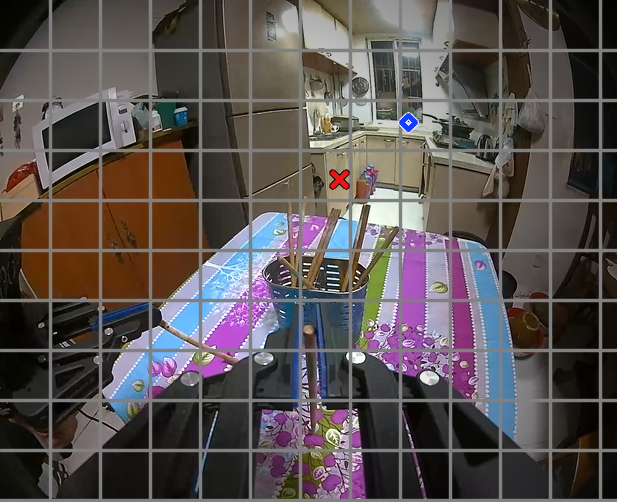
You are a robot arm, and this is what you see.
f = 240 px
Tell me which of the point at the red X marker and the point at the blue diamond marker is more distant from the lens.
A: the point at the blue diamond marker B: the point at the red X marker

A

